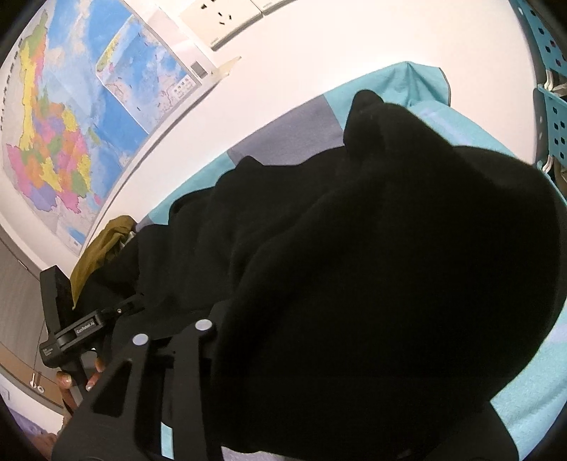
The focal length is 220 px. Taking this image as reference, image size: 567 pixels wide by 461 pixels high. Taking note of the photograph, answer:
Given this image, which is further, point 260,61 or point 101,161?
point 101,161

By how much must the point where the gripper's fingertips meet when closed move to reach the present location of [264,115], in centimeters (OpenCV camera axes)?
(-3.4, -21.3, 17.5)

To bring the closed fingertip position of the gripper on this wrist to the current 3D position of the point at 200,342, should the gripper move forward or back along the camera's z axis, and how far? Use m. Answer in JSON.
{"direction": "back", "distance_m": 0.061}

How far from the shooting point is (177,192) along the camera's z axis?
1.282 ft

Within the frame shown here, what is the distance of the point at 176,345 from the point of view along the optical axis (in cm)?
6.4

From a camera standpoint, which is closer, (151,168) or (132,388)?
(132,388)

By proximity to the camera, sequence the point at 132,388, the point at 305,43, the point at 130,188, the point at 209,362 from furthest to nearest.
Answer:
the point at 130,188 → the point at 305,43 → the point at 209,362 → the point at 132,388

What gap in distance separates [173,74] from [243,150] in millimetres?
168

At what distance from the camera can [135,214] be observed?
1.453ft

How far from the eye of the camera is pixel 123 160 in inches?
12.78

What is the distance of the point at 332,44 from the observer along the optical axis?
0.218 meters

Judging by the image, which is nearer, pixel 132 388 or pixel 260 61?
pixel 132 388

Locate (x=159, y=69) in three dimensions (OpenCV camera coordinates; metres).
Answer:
(-0.183, -0.234, 0.217)

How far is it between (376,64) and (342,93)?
0.244 feet

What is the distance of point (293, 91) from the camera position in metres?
0.276

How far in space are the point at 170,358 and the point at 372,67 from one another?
0.368 metres

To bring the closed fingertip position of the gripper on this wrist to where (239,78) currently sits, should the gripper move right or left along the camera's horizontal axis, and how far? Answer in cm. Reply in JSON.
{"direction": "left", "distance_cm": 7.0}

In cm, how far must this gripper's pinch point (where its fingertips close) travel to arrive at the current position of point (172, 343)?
7.7

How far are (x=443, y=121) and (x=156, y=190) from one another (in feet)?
1.602

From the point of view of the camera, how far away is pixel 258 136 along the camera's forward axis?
31.4cm

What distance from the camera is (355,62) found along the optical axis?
0.234 meters

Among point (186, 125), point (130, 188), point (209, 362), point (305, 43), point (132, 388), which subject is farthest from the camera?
point (130, 188)

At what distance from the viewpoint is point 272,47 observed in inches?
8.93

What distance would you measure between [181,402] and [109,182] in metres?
0.510

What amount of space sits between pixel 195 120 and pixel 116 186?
25.2 cm

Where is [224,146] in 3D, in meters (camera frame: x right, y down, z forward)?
(-0.102, -0.141, 0.340)

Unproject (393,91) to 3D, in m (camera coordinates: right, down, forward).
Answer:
(0.145, -0.188, 0.228)
